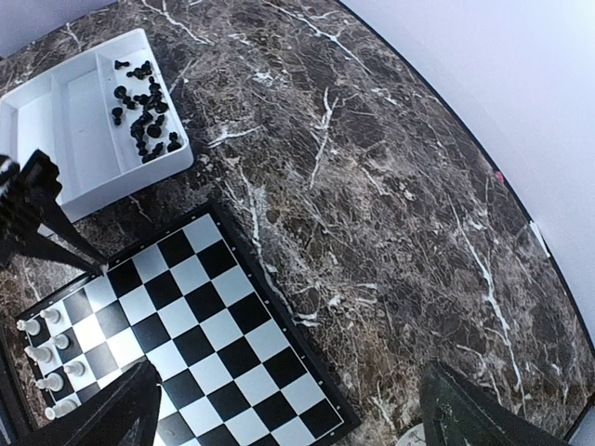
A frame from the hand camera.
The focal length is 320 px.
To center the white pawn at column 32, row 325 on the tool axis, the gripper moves 277 mm to the left and 121 mm down.
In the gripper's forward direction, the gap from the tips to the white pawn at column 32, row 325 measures 118 mm.
